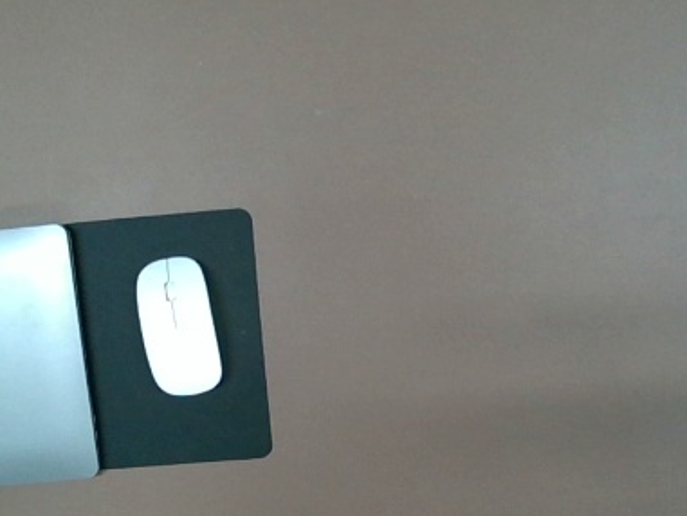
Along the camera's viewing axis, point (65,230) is 56.3 cm out.
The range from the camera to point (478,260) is 58.0 cm.
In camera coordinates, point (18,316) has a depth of 56.1 cm.
